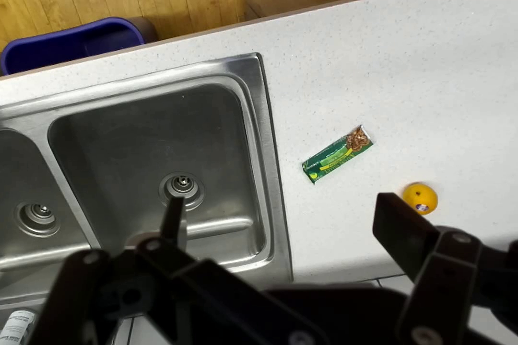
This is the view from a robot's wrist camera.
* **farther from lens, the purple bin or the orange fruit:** the purple bin
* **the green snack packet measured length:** 0.130 m
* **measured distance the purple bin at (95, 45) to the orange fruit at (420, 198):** 0.841 m
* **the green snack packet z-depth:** 0.658 m
